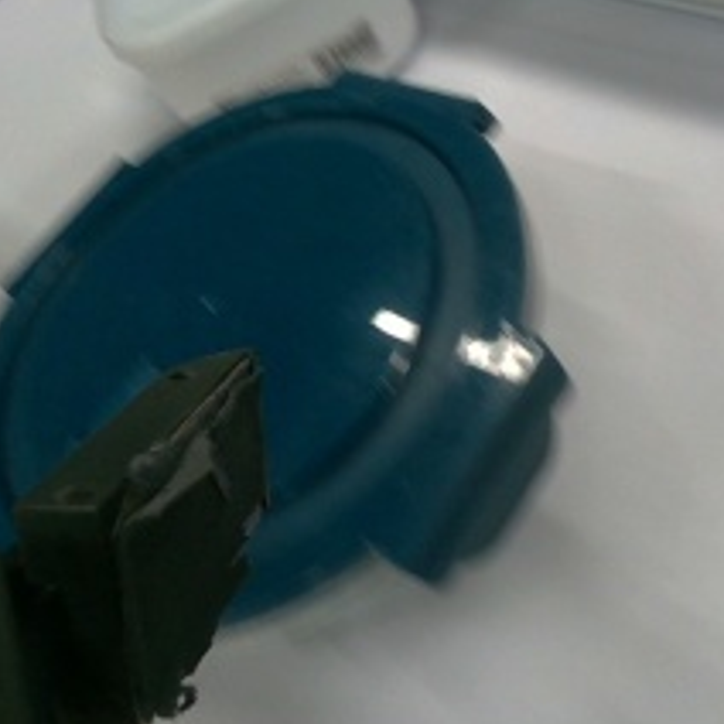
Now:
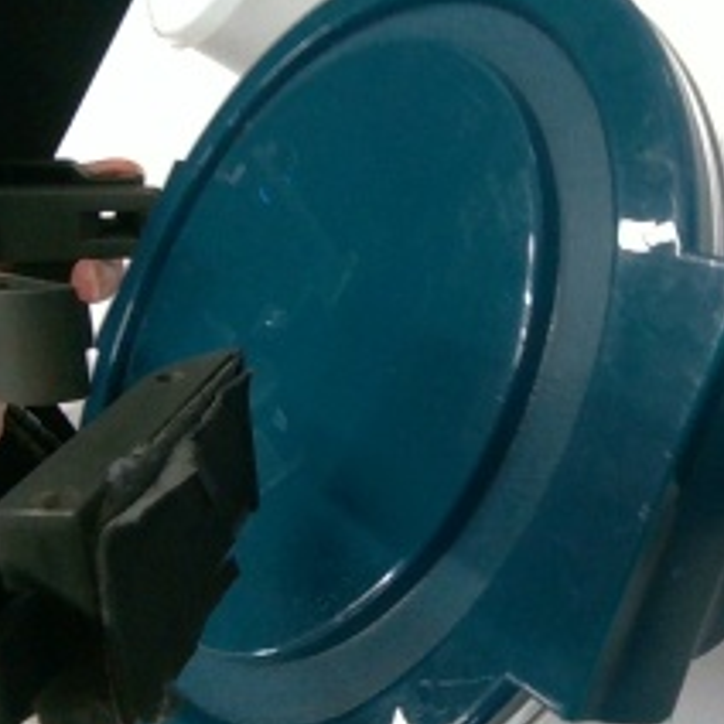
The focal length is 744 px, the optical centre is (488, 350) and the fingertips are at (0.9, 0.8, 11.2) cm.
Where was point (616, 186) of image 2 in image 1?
[482, 281]
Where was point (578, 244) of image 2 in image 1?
[451, 308]
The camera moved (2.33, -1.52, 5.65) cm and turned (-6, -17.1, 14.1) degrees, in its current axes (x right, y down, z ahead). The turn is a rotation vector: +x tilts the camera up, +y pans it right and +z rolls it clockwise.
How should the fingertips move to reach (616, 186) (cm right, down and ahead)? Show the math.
Match in image 1: (482, 281)
Lens distortion: small
Without the rotation = (482, 281) rotated by (6, 17.1, -14.1) degrees = (682, 173)
Shift in x = 682 - 616 = 66 px
Pixels from centre = 682 - 488 = 194 px
Depth = (focal length * move right - pixels from centre * move ahead) / shift = (744 * 2.33 - 194 * 5.65) / 66 = (1733.52 - 1096.1) / 66 = 637.42 / 66 = 9.7 cm
Right of the camera = (x - centre x) * depth / focal length = (616 - 488) * 9.7 / 744 = 1.7 cm
Down from the camera = (y - centre y) * depth / focal length = (186 - 350) * 9.7 / 744 = -2.1 cm
From the fingertips = (right, down, depth) - fingertips = (1.7, -2.1, 9.7) - (0.9, 0.8, 11.2) = (0.8, -2.9, -1.5) cm
Is that point where the fingertips would close? no
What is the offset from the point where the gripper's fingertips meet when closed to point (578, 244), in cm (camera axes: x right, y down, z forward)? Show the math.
Match in image 1: (451, 308)
Lens distortion: small
Without the rotation = (451, 308) rotated by (6, 17.1, -14.1) degrees = (656, 210)
Shift in x = 656 - 578 = 78 px
Pixels from centre = 656 - 488 = 168 px
Depth = (focal length * move right - pixels from centre * move ahead) / shift = (744 * 2.33 - 168 * 5.65) / 78 = (1733.52 - 949.2) / 78 = 784.32 / 78 = 10.1 cm
Right of the camera = (x - centre x) * depth / focal length = (578 - 488) * 10.1 / 744 = 1.2 cm
Down from the camera = (y - centre y) * depth / focal length = (244 - 350) * 10.1 / 744 = -1.4 cm
From the fingertips = (right, down, depth) - fingertips = (1.2, -1.4, 10.1) - (0.9, 0.8, 11.2) = (0.3, -2.2, -1.1) cm
Is that point where the fingertips would close? no
